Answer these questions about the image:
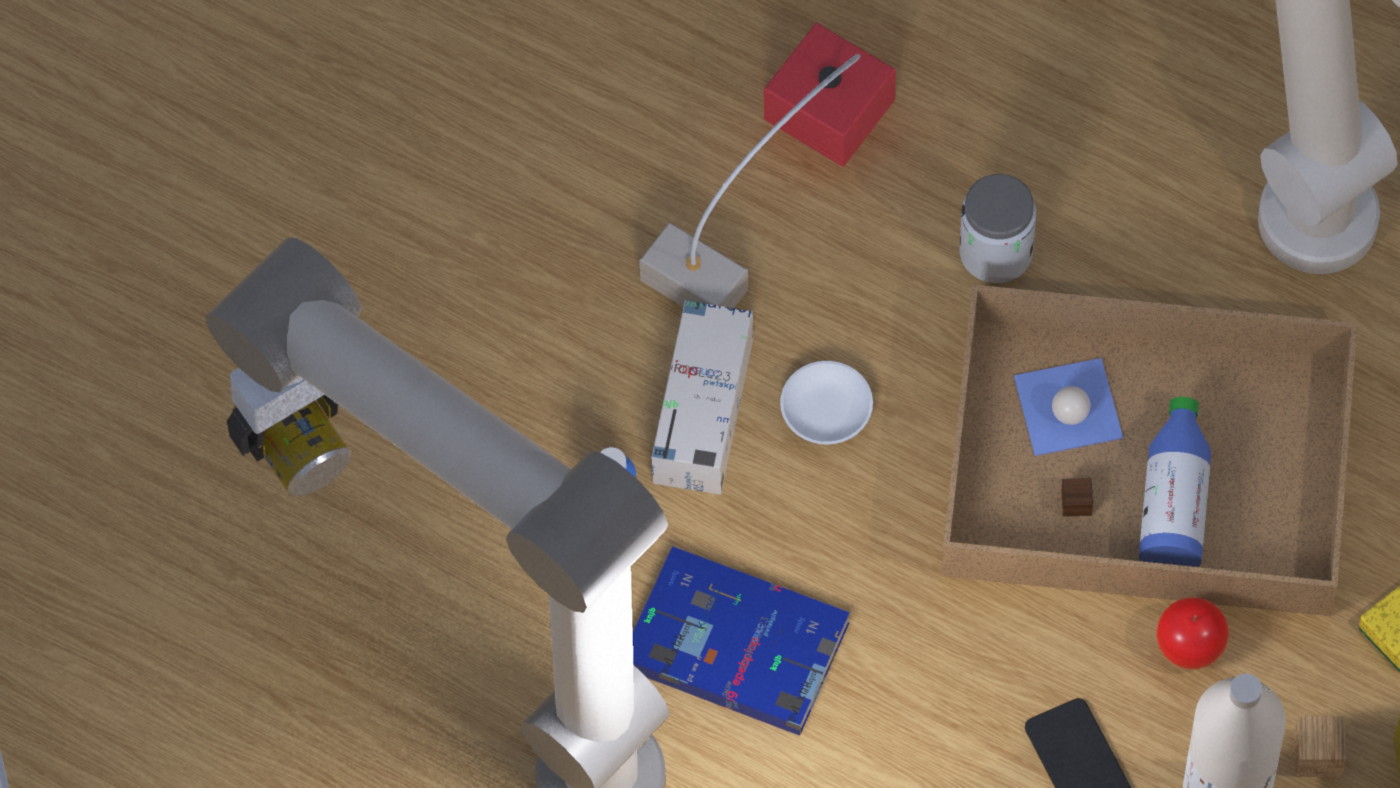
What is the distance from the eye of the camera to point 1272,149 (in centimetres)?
556.2

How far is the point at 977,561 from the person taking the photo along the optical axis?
550.9cm

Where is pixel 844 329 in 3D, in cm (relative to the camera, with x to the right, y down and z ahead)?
(15.2, -6.8, 567.8)

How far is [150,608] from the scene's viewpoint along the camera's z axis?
5.55 meters

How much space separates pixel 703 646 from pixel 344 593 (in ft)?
1.24

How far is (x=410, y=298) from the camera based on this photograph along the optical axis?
224.55 inches

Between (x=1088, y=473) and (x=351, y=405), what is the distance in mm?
944

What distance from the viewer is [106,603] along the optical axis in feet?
18.24

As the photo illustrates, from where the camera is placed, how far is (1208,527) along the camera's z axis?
5.57 metres

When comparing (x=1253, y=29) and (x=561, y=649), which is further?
(x=1253, y=29)

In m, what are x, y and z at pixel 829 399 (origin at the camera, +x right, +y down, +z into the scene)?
(0.135, 0.006, 5.639)

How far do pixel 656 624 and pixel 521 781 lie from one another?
212mm

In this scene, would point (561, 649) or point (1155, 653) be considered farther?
point (1155, 653)

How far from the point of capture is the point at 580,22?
5844 mm

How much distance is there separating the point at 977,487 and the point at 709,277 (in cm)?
35.8

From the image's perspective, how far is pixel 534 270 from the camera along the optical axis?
571.5cm
